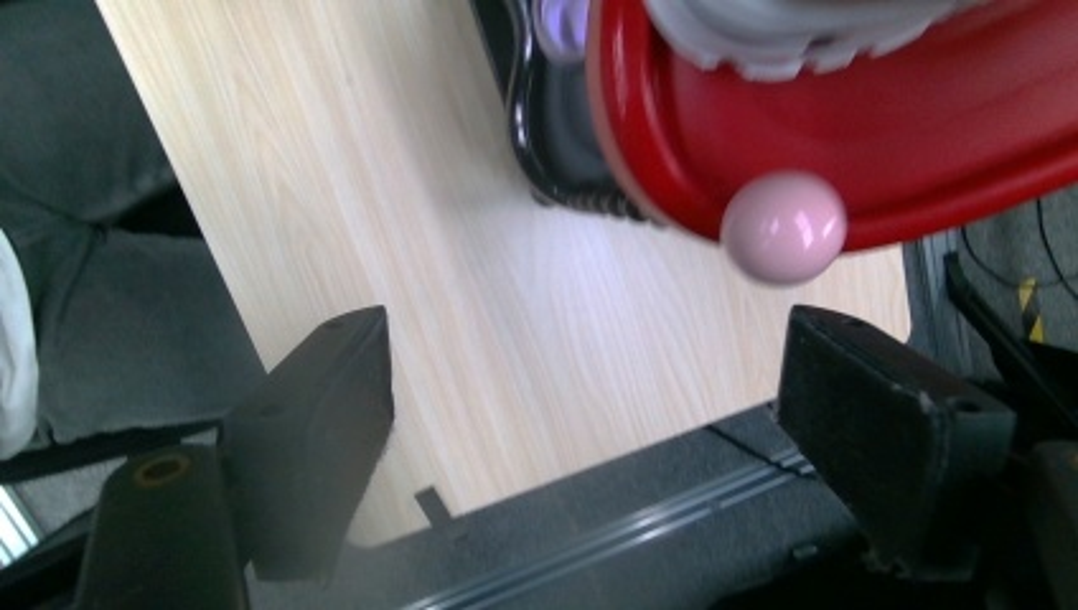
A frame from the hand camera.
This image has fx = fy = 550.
| the pink ball z-depth | 14 centimetres. |
| the pink ball grip opening | 3 centimetres. |
